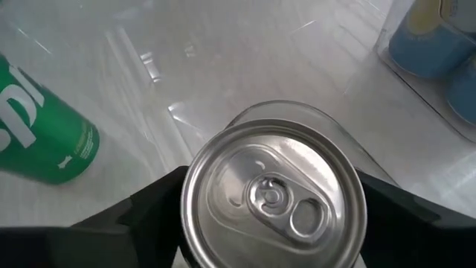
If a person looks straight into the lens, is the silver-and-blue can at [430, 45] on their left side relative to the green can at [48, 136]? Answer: Yes
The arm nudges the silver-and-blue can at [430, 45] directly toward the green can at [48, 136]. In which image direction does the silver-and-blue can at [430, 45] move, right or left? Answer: Left
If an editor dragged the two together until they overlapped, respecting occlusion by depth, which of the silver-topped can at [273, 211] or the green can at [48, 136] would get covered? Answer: The green can
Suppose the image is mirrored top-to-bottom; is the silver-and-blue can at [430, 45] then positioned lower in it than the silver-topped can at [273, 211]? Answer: Yes
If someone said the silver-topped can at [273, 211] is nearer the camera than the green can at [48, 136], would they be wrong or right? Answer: Right
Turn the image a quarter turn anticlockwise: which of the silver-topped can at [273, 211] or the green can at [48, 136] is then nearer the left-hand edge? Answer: The green can
